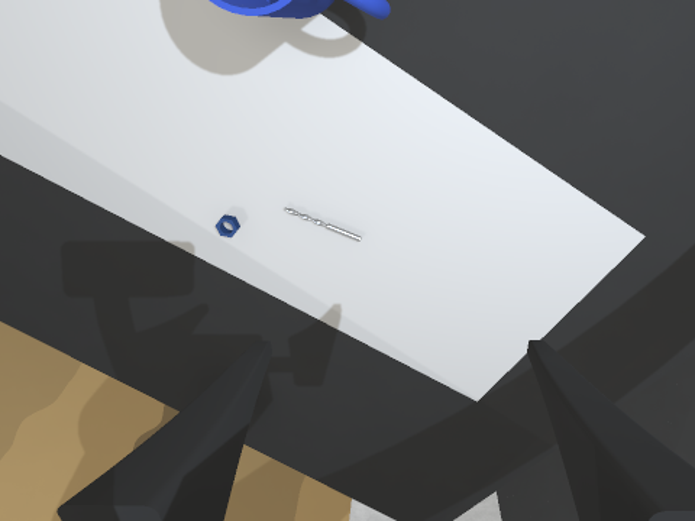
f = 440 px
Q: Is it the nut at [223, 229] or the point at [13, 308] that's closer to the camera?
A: nut at [223, 229]
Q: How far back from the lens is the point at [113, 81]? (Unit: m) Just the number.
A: 0.337
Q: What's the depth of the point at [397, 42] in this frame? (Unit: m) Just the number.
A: 0.299
